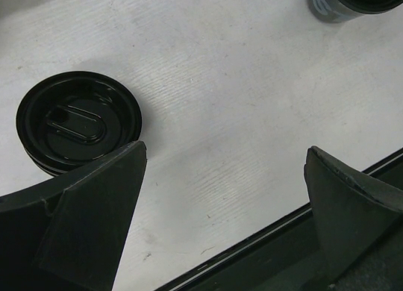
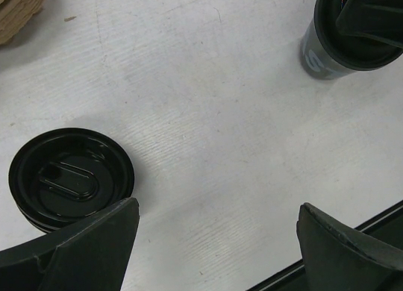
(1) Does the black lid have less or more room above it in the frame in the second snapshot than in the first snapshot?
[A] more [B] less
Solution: A
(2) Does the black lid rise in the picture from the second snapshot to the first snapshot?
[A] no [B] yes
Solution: B
